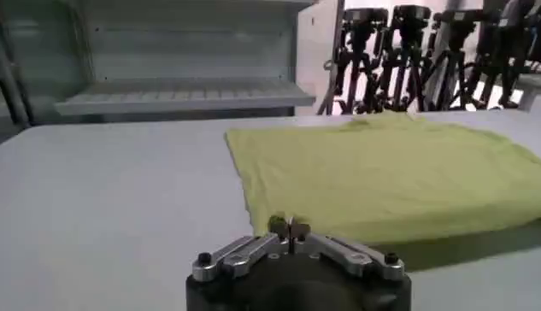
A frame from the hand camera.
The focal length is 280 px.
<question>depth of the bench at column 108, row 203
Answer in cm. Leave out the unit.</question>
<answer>31.8</answer>
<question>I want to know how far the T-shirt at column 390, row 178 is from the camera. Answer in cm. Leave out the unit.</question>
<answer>38.8</answer>
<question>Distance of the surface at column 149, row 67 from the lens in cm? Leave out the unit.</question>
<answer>124.8</answer>
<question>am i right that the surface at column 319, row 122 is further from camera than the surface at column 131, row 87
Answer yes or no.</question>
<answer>No.</answer>
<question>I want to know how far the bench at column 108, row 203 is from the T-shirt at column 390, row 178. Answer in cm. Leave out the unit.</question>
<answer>35.7</answer>
